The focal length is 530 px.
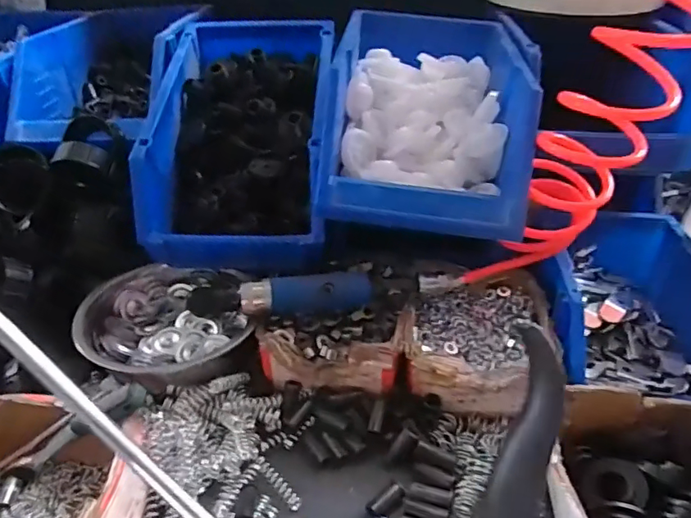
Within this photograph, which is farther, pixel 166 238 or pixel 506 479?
pixel 166 238

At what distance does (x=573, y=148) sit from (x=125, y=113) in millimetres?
555

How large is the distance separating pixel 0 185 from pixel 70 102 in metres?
0.214

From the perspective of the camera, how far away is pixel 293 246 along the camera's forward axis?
55.6cm

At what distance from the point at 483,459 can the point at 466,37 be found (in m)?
0.513

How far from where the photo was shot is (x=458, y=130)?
1.985 feet

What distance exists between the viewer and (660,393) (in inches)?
17.37

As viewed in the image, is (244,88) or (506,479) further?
(244,88)

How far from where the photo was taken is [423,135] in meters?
0.576

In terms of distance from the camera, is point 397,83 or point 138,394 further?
point 397,83

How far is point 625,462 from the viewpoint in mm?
410

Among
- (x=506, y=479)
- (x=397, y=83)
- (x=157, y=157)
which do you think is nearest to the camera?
(x=506, y=479)

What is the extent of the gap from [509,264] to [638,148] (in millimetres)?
158

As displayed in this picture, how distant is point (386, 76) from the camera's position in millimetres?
625

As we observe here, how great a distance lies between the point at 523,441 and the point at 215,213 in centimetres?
45.3

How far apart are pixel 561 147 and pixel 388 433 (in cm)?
30.7

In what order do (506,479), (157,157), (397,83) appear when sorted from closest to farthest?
(506,479), (157,157), (397,83)

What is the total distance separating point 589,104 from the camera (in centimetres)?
47.3

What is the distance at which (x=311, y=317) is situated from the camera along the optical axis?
526 mm

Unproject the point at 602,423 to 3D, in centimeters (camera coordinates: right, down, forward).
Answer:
(20.8, 13.3, 43.4)

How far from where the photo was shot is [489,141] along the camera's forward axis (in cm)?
56.7

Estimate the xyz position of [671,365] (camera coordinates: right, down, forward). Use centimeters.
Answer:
(32.0, 10.5, 53.0)

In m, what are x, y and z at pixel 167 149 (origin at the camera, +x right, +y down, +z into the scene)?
(-0.203, -0.125, 0.592)
